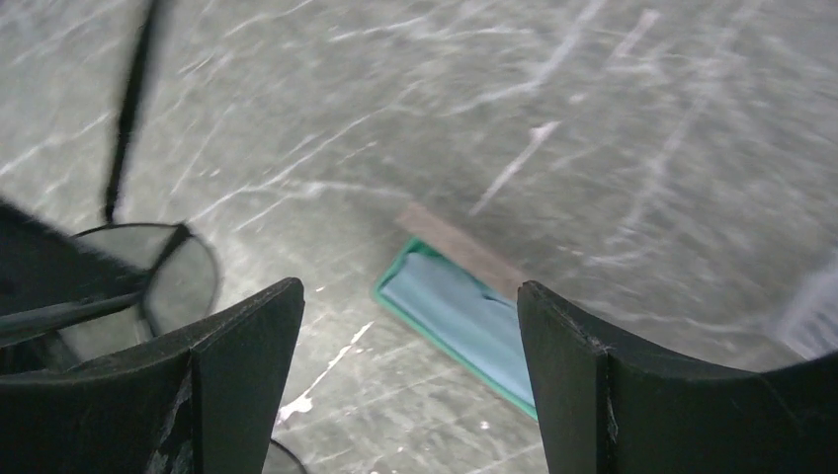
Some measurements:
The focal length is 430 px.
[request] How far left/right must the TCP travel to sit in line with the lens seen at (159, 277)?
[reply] left: 9.3 cm
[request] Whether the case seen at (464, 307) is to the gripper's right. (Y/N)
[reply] Y
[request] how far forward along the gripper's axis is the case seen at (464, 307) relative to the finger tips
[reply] 8.8 cm
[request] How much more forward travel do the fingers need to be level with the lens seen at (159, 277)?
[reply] 0.6 cm
